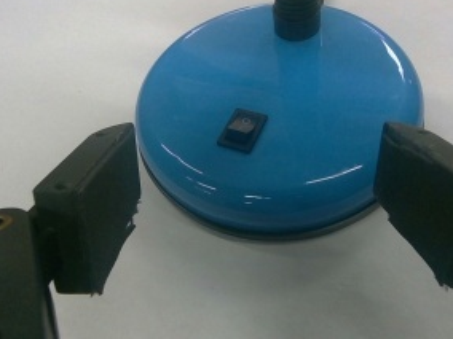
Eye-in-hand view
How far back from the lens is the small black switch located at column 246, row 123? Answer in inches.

5.9 inches.

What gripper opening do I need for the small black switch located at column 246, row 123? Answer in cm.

1.5 centimeters.

